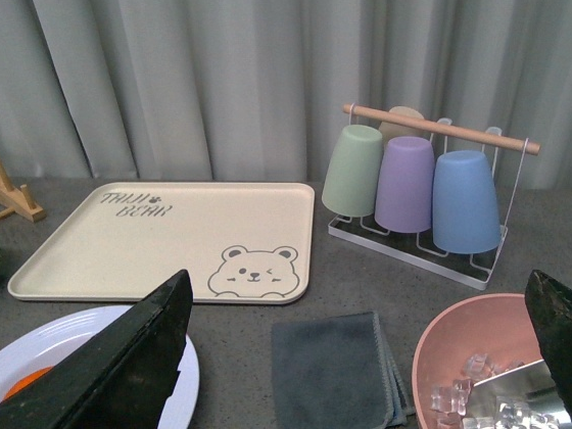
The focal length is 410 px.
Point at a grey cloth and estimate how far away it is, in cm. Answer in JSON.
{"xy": [332, 369], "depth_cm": 40.4}
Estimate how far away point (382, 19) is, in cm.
64.3
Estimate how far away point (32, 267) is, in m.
0.547
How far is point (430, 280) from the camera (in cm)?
52.5
